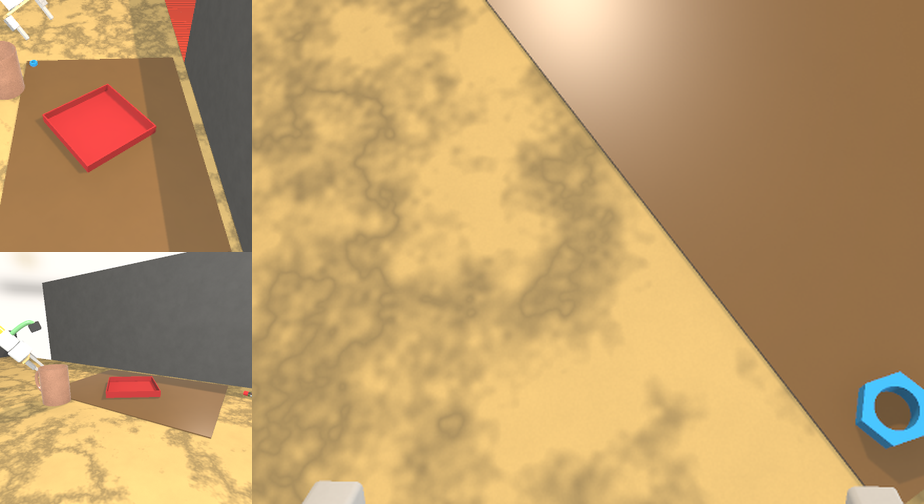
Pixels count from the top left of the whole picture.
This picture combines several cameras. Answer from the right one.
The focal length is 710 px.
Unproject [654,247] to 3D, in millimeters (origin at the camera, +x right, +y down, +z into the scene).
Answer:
(20, -1, 209)

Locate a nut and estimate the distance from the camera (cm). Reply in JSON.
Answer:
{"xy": [913, 399], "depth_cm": 17.5}

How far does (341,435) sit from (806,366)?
13.0 cm

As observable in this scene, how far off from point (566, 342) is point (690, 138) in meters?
0.07

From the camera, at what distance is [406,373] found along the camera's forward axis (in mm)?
207

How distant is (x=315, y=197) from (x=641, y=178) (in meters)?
0.10

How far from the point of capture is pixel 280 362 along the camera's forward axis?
214 millimetres

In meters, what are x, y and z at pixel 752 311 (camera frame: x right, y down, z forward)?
(0.045, 0.016, 0.195)

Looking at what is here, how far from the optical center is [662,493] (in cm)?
18.5

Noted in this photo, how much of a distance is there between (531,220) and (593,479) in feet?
0.26

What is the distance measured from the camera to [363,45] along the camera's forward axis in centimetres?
25.0

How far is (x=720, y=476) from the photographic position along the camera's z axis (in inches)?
7.27

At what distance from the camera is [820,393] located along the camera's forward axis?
0.18 metres

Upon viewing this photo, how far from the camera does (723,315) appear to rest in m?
0.20

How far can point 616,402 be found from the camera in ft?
0.64

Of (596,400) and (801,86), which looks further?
(801,86)
